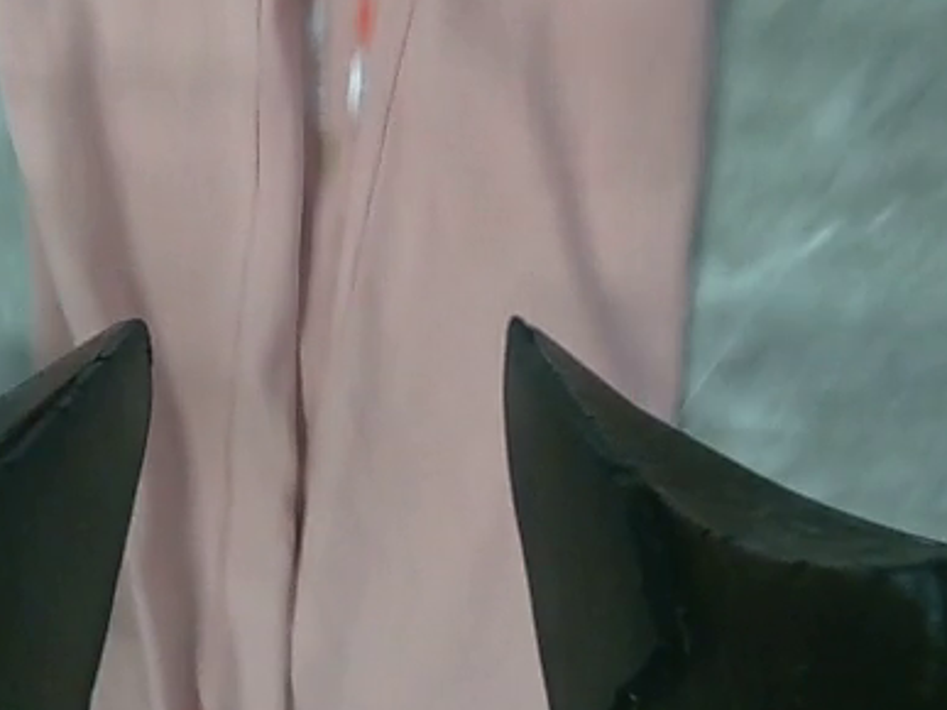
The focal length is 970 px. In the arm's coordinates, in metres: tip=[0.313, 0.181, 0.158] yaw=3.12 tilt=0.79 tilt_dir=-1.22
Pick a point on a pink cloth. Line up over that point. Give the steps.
Pink cloth: pixel (319, 659)
Where the gripper would land: (519, 219)
Error right in the picture ≈ -0.066 m
Error up in the picture ≈ -0.157 m
Picture right, in the arm's axes = (cos(yaw), sin(yaw)) = (cos(3.12), sin(3.12)) = (-1.000, 0.022)
Picture up, in the arm's axes = (-sin(yaw), cos(yaw)) = (-0.022, -1.000)
Move = error right × picture right + error up × picture up = -0.066 × (-1.000, 0.022) + (-0.157) × (-0.022, -1.000) = (0.069, 0.156) m
Goal = tip + move = (0.313, 0.181) + (0.069, 0.156) = (0.382, 0.337) m
Length of the move = √(0.069² + 0.156²) = 0.171 m
Lined up before moving (within 0.02 m)? 0.171 ≥ 0.02, so no
